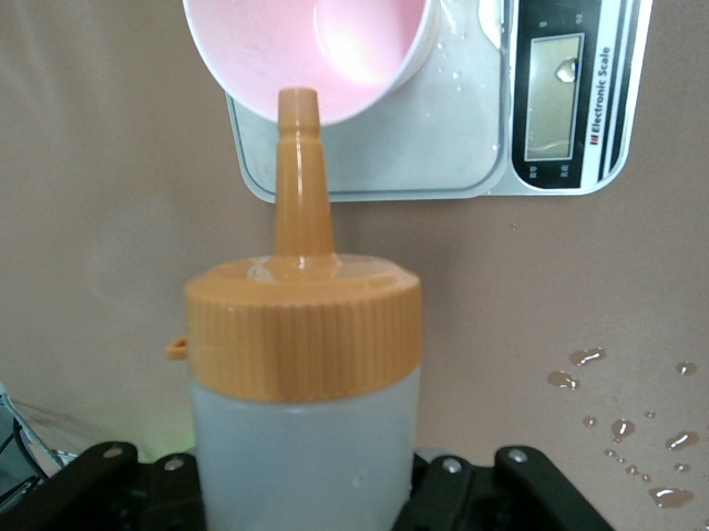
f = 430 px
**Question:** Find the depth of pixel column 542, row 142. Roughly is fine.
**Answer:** 21 centimeters.

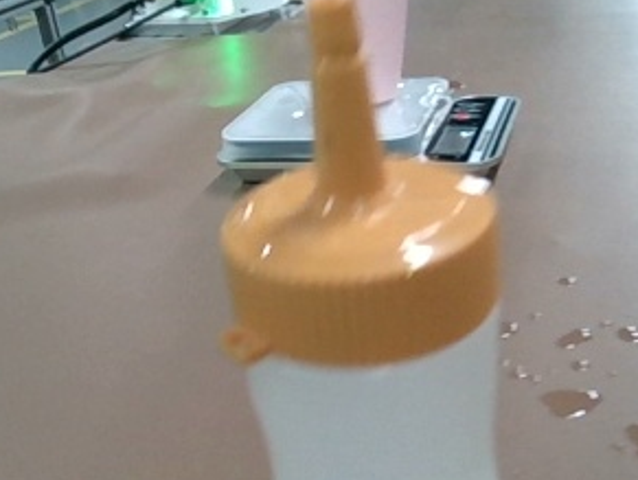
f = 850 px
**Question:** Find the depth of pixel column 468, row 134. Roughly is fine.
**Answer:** 60 centimeters.

